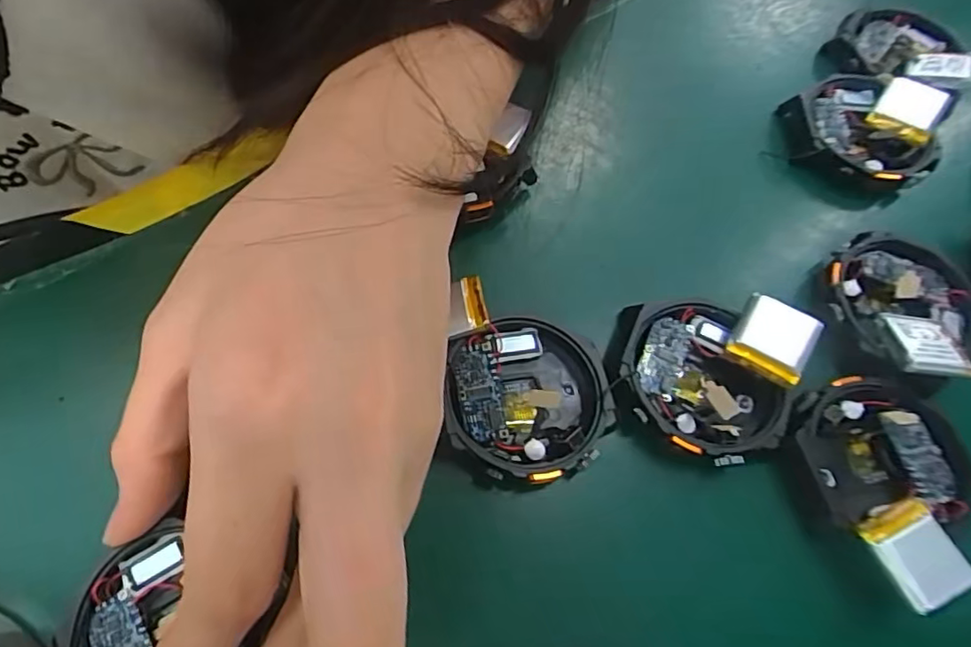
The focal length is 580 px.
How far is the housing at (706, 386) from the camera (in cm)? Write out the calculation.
Opposite edges: (612, 382), (799, 382)
Physical size: about 5.5 cm
Size in the image = 799 - 612 = 187 px
Distance from the camera = focal length * physical size / size in the image = 580 * 5.5 / 187 = 17.1 cm
